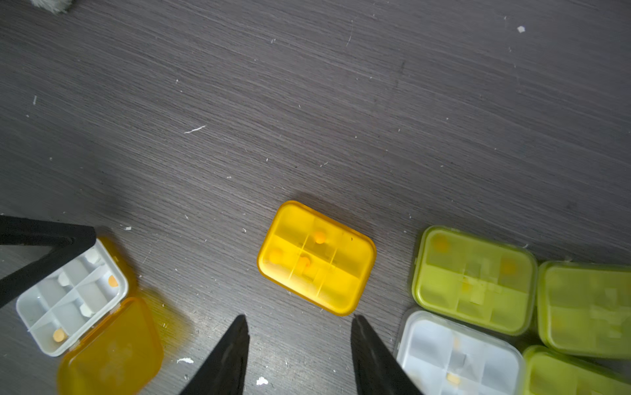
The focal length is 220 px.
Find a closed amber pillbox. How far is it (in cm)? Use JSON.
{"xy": [316, 255], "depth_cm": 19.6}
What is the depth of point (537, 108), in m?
0.218
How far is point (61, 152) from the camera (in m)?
0.241
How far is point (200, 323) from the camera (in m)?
0.214
